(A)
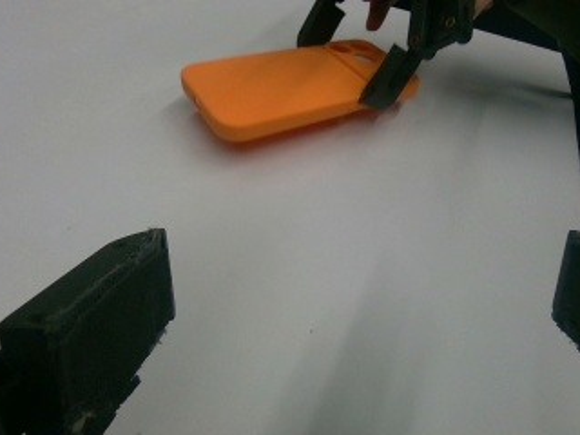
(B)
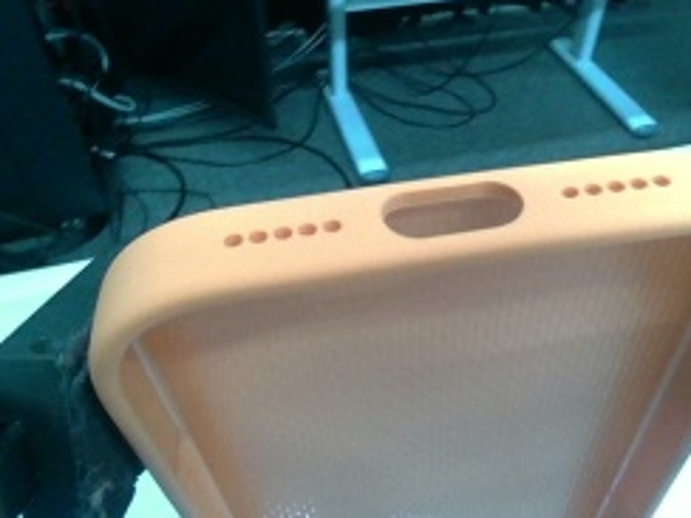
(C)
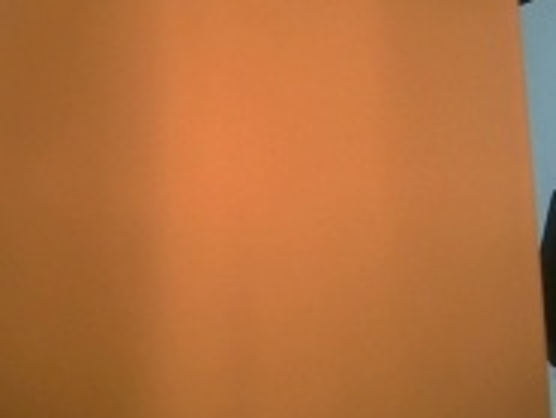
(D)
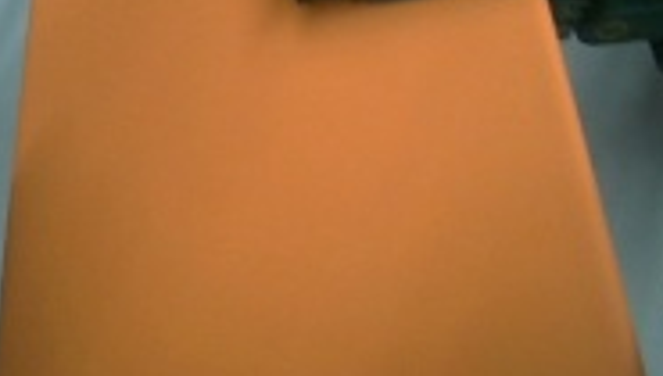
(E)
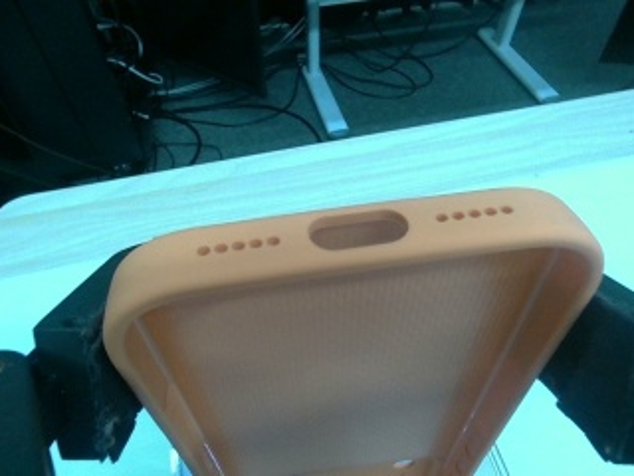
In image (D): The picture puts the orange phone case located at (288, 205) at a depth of four inches.
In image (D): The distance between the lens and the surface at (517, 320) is four inches.
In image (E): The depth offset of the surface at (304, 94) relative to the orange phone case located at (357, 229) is sixty-one inches.
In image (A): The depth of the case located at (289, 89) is ten inches.
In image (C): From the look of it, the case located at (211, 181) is three inches from the camera.
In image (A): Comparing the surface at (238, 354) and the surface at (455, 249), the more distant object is the surface at (455, 249).
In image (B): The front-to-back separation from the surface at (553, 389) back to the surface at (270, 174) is fifty-nine inches.
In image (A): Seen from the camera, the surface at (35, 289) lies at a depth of seven inches.
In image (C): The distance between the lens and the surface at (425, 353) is three inches.
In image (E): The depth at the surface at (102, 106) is forty-four inches.
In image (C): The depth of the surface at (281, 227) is three inches.
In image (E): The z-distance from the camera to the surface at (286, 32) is seventy-four inches.
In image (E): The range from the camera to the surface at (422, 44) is seventy inches.
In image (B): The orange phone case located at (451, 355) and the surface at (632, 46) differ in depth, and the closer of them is the orange phone case located at (451, 355).
